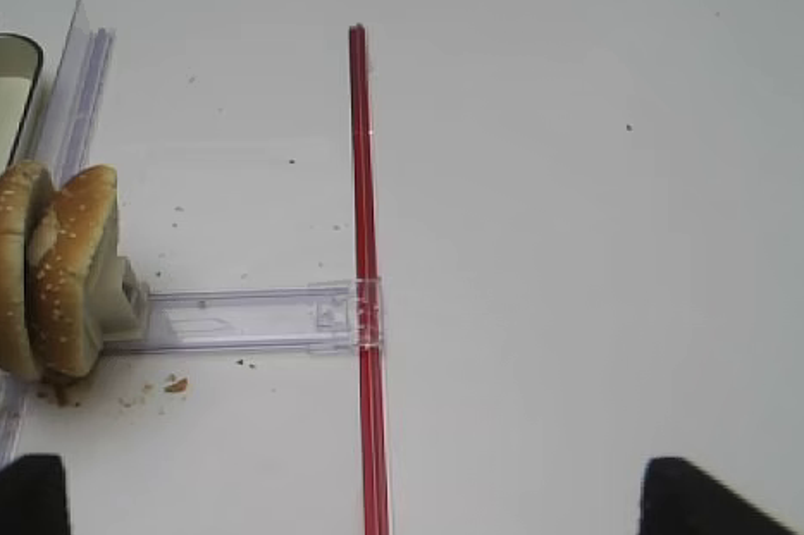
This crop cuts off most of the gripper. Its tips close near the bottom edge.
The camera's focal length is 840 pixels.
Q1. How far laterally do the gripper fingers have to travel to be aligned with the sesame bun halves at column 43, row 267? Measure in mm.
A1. left by 116 millimeters

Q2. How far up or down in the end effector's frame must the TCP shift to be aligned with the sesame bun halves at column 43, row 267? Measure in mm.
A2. down by 35 millimeters

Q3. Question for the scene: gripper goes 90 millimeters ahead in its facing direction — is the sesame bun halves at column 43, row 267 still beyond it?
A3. yep

